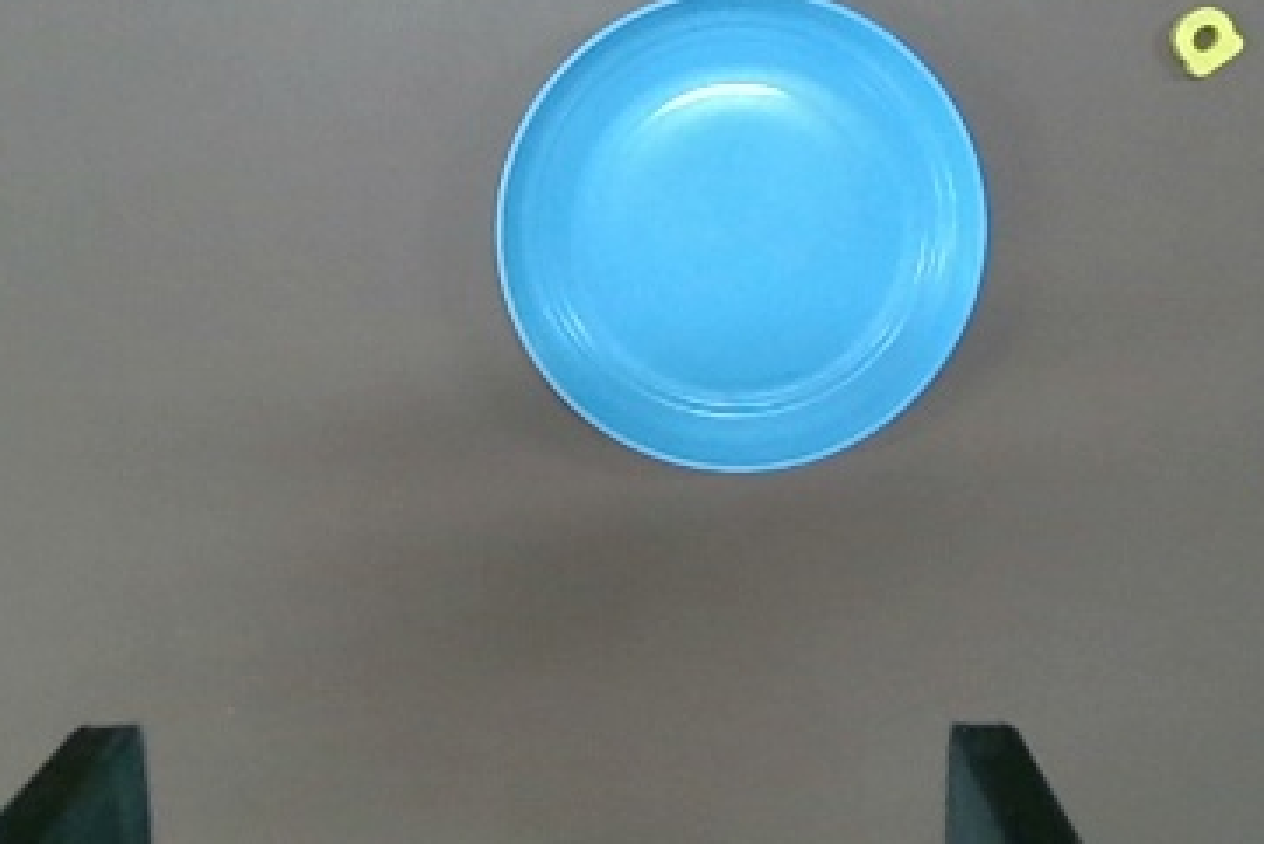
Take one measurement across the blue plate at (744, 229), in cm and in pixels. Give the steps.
Actual span: about 20.0 cm
Opposite edges: (495, 229), (989, 229)
Span in pixels = 989 - 495 = 494 px
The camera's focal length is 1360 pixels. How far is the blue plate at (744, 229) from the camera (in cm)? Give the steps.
Depth = focal length * actual span / span in pixels = 1360 * 20.0 / 494 = 55.1 cm
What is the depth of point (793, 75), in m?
0.56
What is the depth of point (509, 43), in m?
0.56
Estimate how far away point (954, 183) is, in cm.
55.2
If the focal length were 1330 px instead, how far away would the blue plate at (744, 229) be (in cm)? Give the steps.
Depth = focal length * actual span / span in pixels = 1330 * 20.0 / 494 = 53.8 cm
